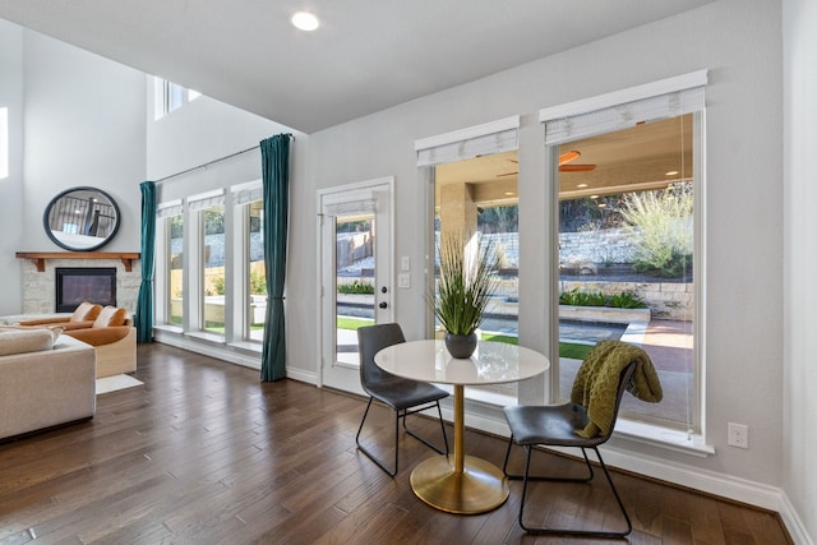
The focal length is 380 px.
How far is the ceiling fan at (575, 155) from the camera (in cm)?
268.8
